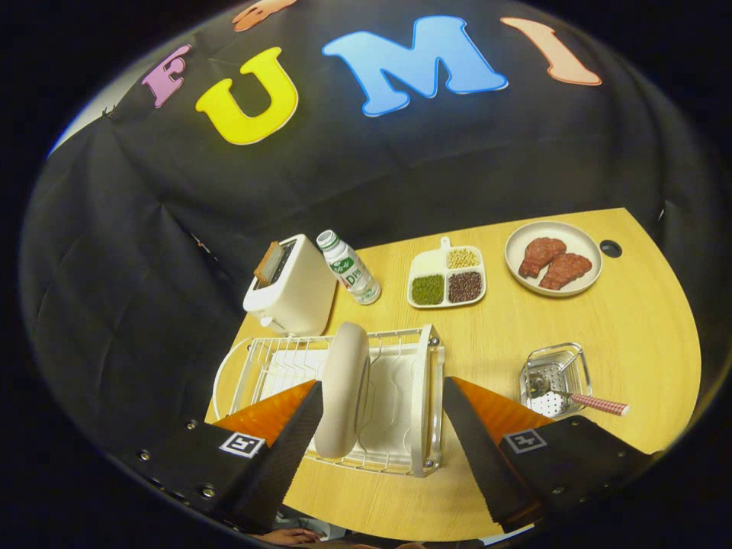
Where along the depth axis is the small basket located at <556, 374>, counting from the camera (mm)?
245
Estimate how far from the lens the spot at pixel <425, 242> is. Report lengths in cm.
62.4
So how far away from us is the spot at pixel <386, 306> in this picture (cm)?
51.0
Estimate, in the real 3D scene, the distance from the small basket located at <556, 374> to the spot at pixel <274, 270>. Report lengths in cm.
53.9
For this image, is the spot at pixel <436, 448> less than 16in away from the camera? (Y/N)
Y
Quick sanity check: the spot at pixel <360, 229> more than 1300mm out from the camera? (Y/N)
N
